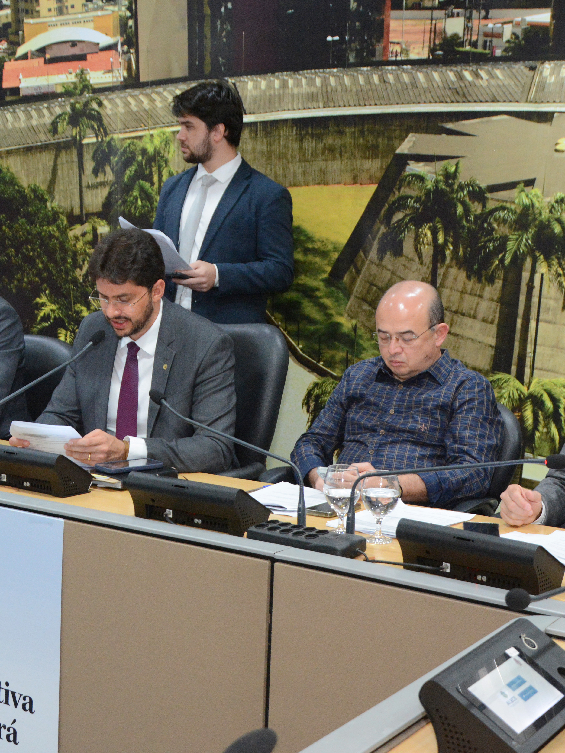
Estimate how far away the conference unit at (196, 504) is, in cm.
242.9
